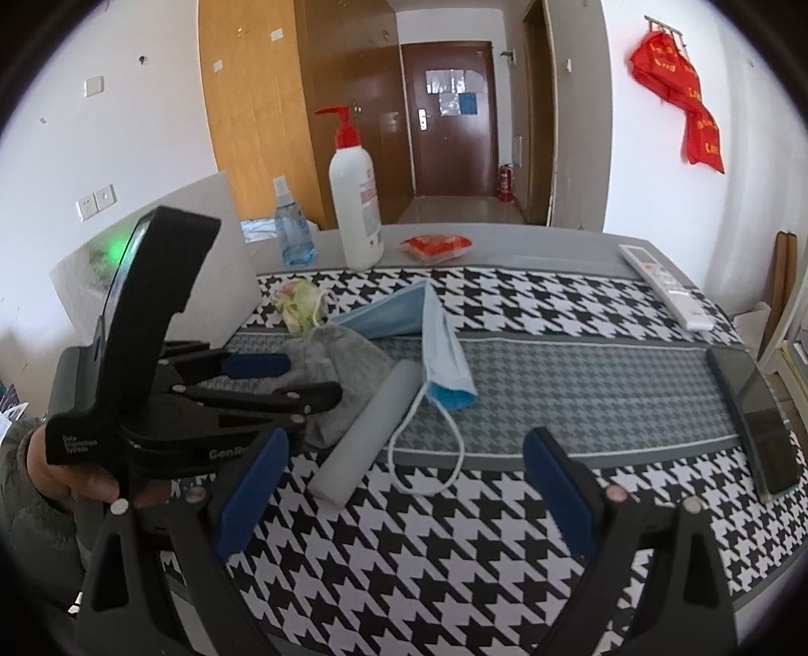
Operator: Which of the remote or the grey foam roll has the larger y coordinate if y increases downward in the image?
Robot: the grey foam roll
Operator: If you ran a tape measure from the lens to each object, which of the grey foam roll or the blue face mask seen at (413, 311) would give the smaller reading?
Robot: the grey foam roll
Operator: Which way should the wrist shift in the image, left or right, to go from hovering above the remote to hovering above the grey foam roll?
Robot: left
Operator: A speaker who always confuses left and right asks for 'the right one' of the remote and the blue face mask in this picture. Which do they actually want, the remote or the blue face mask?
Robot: the blue face mask
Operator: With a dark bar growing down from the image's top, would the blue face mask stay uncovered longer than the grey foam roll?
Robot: no
